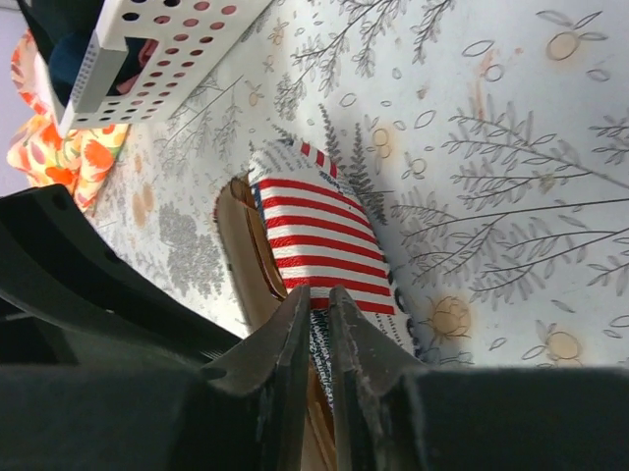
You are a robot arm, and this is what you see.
**Question:** In this picture, how far from the camera is the surface at column 45, row 337?
A. 3.6 inches
B. 1.1 inches
C. 1.9 inches
D. 6.5 inches
**Answer:** D.

**Question:** Is the surface at column 383, row 135 nearer the camera than the surface at column 608, row 257, or is it the reverse?
A. the surface at column 608, row 257
B. the surface at column 383, row 135
**Answer:** A.

**Question:** Compute the depth of the surface at column 620, row 66 in camera coordinates.
A. 3.2 inches
B. 2.2 inches
C. 4.6 inches
D. 6.7 inches
**Answer:** C.

